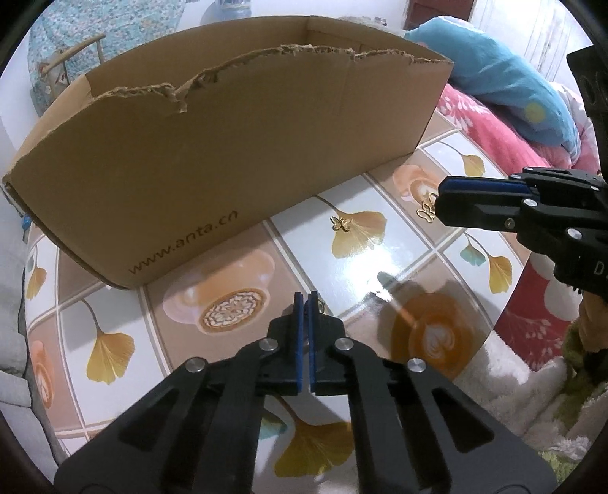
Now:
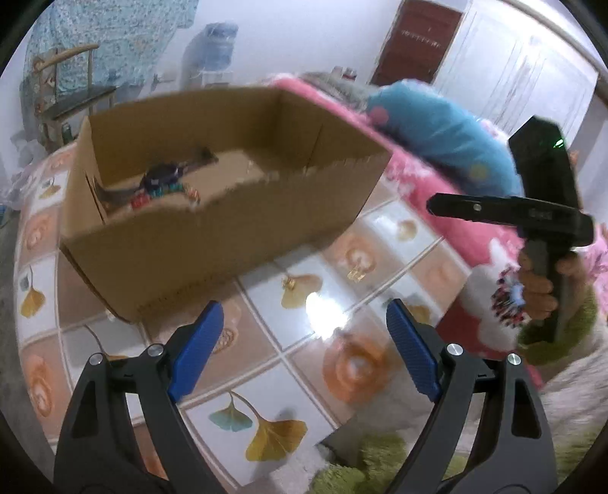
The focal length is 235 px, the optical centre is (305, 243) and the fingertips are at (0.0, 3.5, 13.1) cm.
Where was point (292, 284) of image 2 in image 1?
[346, 224]
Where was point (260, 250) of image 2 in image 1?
[297, 179]
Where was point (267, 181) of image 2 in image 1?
[296, 49]
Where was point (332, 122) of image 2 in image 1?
[371, 39]
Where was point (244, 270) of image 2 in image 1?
[278, 208]
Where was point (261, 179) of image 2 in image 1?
[286, 47]
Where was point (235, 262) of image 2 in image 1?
[263, 194]
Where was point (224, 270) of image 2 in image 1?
[248, 206]
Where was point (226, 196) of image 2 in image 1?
[228, 66]
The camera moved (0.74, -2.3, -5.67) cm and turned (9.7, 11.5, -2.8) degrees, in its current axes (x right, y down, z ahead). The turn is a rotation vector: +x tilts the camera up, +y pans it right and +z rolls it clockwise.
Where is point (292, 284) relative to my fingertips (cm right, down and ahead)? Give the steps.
In image 1: (346, 224)
Lens distortion: small
With the camera's turn undone = (346, 224) rotated by (-9.7, -11.5, 2.8) degrees = (298, 265)
Shift in y = 265 − 284 = -19 px
Pixels from centre = 265 − 243 = 22 px
Depth = (focal length × move down − pixels from centre × move ahead) ÷ shift = (235 × (-2.3) − 22 × (-5.67)) ÷ (-19) = (-540.5 − (-124.74)) ÷ (-19) = -415.76 ÷ (-19) = 21.9 cm
Right of the camera = (x − centre x) × depth ÷ focal length = (292 − 305) × 21.9 ÷ 235 = -1.2 cm
Down from the camera = (y − centre y) × depth ÷ focal length = (284 − 243) × 21.9 ÷ 235 = 3.8 cm
From the fingertips = (right, down, depth) − fingertips = (-1.2, 3.8, 21.9) − (0.0, 3.5, 13.1) = (-1.2, 0.3, 8.8) cm
Between the fingers? no
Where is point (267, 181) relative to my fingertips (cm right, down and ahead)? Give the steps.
In image 1: (296, 49)
Lens distortion: too large to triangulate
Depth by eye ≈ 12.9 cm
Right of the camera = (x − centre x) × depth ÷ focal length = (267 − 305) × 12.9 ÷ 235 = -2.1 cm
Down from the camera = (y − centre y) × depth ÷ focal length = (181 − 243) × 12.9 ÷ 235 = -3.4 cm
From the fingertips = (right, down, depth) − fingertips = (-2.1, -3.4, 12.9) − (0.0, 3.5, 13.1) = (-2.1, -6.9, -0.2) cm
Between the fingers? no
